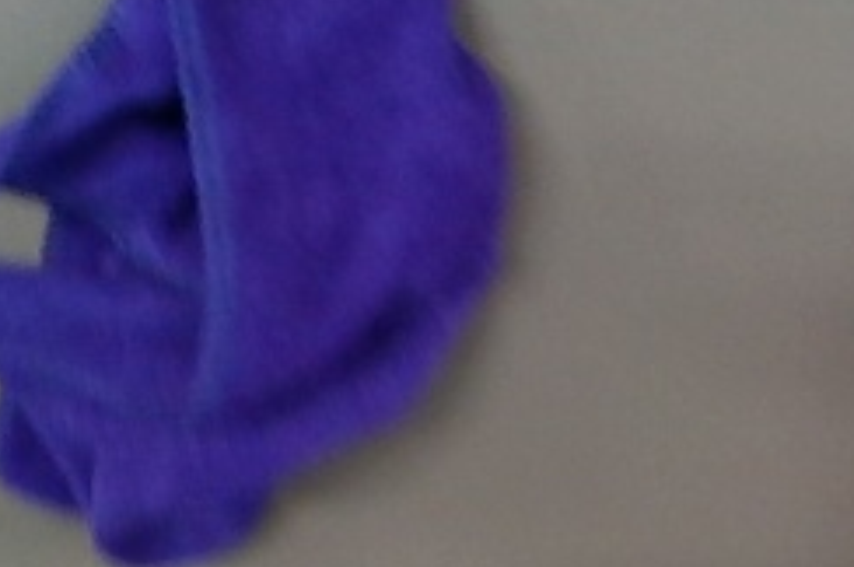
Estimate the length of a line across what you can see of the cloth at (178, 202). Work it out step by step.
Actual size ≈ 11.6 cm
Edge pixels: (66, 59), (362, 437)
Apparent size = √((362 − 66)² + (437 − 59)²) = 480 px
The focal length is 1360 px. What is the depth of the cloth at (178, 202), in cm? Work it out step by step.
Distance = focal length × actual size ÷ apparent size = 1360 × 11.6 ÷ 480 = 32.9 cm
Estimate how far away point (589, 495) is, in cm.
39.2
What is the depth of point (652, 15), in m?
0.35
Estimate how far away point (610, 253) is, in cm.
37.2
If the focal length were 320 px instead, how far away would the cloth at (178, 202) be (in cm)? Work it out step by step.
Distance = focal length × actual size ÷ apparent size = 320 × 11.6 ÷ 480 = 7.7 cm
